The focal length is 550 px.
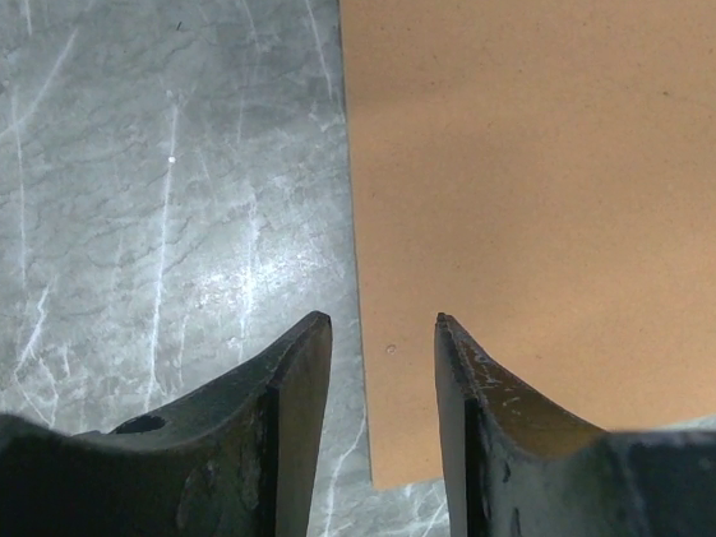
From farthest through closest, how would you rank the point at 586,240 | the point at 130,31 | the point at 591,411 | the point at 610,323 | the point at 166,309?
the point at 591,411 → the point at 610,323 → the point at 586,240 → the point at 166,309 → the point at 130,31

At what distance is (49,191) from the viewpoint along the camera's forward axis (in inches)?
8.70

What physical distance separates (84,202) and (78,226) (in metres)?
0.011

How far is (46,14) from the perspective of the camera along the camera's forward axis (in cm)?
19.7

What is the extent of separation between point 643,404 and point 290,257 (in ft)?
0.775

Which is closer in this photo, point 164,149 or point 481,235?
point 164,149

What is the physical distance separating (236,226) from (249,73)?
6.3 cm

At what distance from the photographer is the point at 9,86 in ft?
0.671

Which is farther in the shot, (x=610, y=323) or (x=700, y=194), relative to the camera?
(x=610, y=323)

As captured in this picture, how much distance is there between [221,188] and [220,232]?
0.064 ft

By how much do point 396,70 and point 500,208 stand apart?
8.1 cm

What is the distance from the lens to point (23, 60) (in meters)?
0.202

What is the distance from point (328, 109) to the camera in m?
0.226

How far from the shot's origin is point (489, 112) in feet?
0.776

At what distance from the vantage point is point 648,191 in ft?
0.872

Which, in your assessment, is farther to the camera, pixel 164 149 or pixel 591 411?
pixel 591 411

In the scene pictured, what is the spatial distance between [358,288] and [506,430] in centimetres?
19.0

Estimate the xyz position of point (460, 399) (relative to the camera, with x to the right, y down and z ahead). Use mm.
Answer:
(17, 22, 91)

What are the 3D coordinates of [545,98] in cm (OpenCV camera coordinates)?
(8.4, -7.6, 23.8)

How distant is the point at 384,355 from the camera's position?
277 millimetres

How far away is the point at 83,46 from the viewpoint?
8.00 inches

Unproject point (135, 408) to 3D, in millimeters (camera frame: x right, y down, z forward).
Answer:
(-103, 65, 265)

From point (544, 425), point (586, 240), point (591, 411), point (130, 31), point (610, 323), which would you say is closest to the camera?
point (544, 425)
